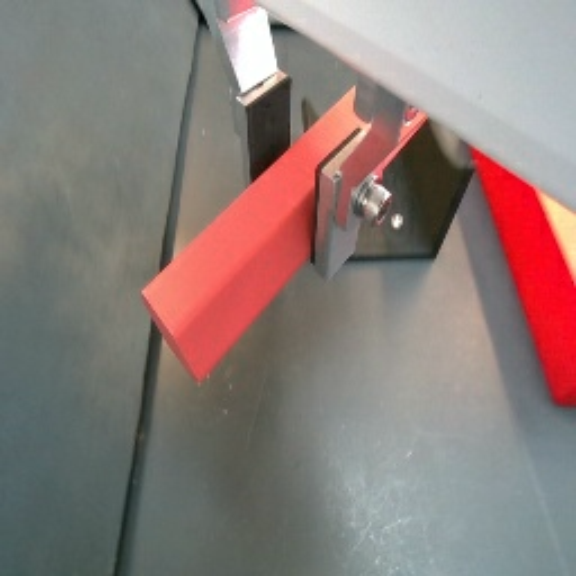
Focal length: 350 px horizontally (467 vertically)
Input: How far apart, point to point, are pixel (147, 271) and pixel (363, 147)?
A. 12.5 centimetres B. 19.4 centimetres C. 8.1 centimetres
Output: B
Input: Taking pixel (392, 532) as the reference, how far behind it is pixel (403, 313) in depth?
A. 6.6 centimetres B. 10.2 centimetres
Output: A
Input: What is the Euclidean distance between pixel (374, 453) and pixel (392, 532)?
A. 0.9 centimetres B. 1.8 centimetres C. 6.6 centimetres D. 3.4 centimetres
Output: D
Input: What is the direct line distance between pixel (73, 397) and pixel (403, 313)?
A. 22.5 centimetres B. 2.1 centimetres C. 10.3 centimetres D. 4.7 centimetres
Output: A
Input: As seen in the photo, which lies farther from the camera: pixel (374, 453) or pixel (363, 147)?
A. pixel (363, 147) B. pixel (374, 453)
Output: B
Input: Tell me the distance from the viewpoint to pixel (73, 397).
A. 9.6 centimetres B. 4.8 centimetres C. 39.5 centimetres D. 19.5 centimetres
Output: D
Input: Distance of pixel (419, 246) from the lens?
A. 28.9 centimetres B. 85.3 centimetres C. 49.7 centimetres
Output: A
